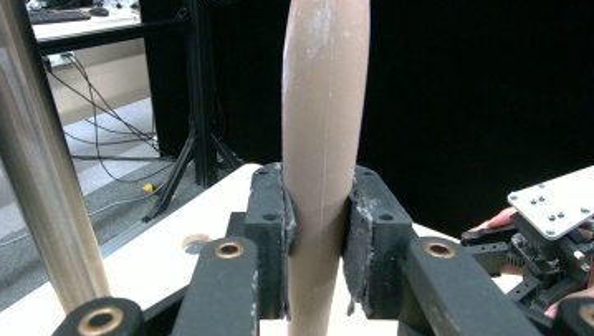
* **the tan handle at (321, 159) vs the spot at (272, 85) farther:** spot at (272, 85)
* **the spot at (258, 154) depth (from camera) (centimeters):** 148.0
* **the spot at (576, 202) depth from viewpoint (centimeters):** 28.4
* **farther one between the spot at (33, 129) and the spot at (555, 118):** spot at (555, 118)
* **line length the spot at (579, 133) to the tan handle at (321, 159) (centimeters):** 108.3
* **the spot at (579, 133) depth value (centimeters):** 91.1
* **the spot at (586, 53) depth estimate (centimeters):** 84.5
